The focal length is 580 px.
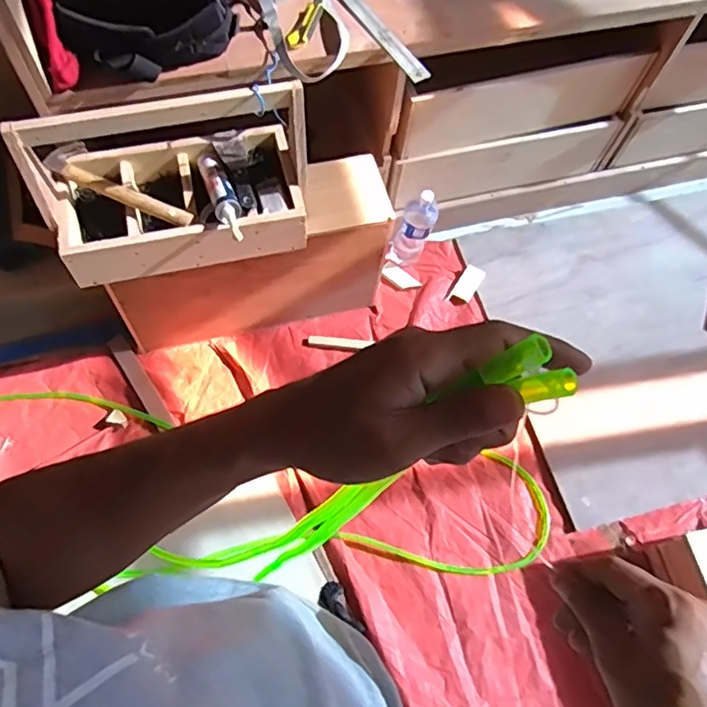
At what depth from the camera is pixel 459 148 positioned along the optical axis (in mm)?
1398

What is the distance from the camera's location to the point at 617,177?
1.672m

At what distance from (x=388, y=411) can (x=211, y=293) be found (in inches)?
42.11

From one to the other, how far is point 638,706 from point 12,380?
4.714ft

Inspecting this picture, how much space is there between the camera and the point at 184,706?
0.256 metres

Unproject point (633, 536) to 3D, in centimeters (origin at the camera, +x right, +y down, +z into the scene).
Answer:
(61.9, 40.2, 133.4)

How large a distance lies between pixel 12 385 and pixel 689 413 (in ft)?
5.400

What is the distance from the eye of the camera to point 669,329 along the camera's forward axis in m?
1.550

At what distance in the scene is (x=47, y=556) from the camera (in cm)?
31.9

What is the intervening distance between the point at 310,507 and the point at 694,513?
883 mm

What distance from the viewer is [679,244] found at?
5.478 ft

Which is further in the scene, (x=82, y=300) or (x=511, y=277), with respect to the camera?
(x=511, y=277)

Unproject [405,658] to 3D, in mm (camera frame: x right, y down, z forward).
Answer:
(105, 627, 1237)

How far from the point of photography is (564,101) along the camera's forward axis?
4.497 ft

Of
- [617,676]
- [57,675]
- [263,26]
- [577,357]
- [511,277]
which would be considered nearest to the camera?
[57,675]

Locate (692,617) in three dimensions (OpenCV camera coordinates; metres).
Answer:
(0.183, 0.143, 0.330)

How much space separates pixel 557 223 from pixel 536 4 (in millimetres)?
666

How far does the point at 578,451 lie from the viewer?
142.8 cm

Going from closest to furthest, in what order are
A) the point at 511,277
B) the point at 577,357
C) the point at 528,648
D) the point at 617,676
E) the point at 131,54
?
the point at 577,357 < the point at 617,676 < the point at 131,54 < the point at 528,648 < the point at 511,277

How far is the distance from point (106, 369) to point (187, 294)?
0.340m

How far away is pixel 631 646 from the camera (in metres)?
0.343

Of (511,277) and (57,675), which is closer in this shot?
(57,675)

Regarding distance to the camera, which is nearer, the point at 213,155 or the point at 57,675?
the point at 57,675
